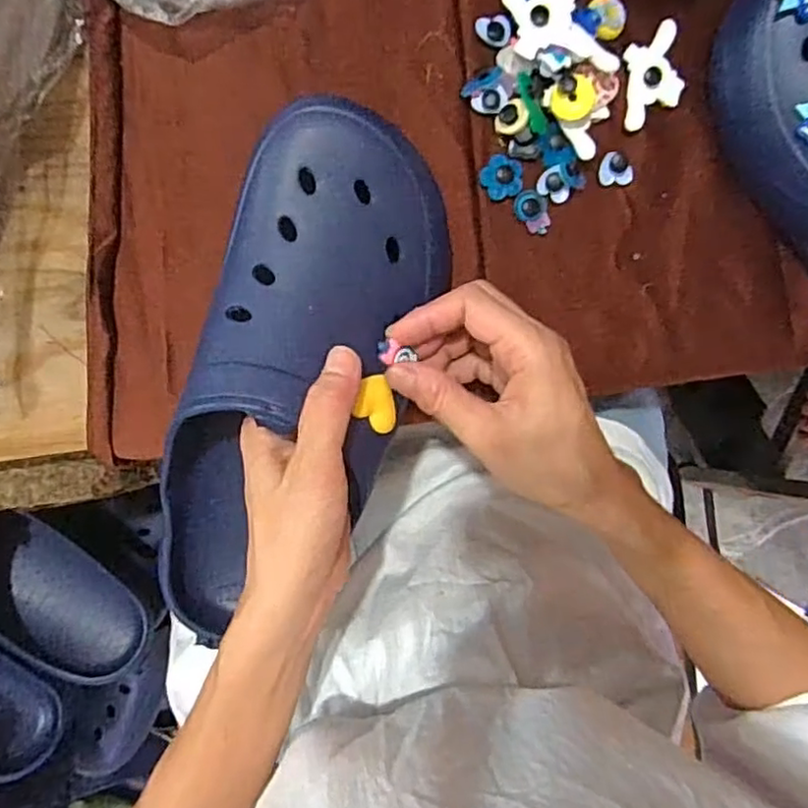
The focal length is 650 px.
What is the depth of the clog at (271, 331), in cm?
32.3
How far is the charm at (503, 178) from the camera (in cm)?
37.6
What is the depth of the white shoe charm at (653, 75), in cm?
37.9
